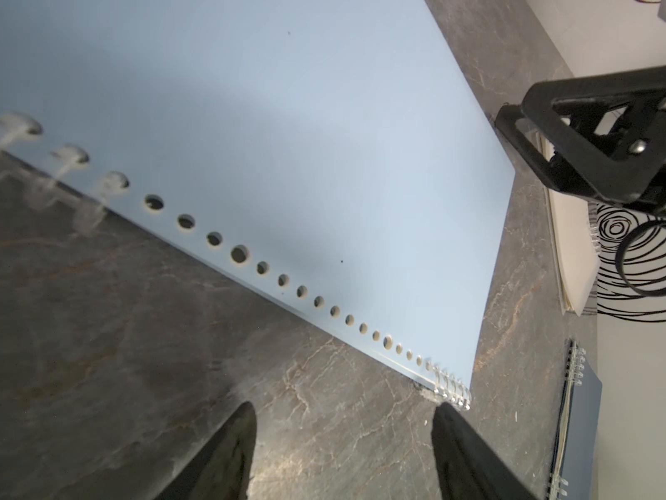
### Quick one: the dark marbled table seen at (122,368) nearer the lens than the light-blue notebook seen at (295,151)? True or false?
true

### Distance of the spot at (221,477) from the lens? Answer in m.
about 0.07 m

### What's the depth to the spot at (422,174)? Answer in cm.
about 17 cm

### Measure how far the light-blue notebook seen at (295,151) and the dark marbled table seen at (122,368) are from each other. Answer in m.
about 0.09 m

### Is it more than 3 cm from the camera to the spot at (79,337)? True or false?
true

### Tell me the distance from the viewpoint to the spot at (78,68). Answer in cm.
about 8 cm

